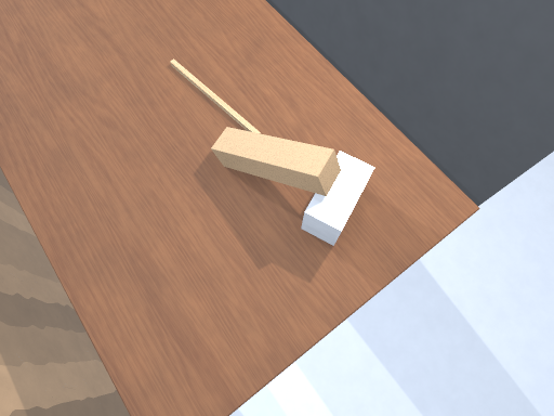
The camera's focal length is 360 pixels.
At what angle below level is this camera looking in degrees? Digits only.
68
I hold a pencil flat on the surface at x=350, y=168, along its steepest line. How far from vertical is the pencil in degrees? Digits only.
90
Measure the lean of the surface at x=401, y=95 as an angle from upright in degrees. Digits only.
0
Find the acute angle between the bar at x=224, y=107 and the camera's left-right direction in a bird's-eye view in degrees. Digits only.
44
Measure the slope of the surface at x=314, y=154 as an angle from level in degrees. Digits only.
23
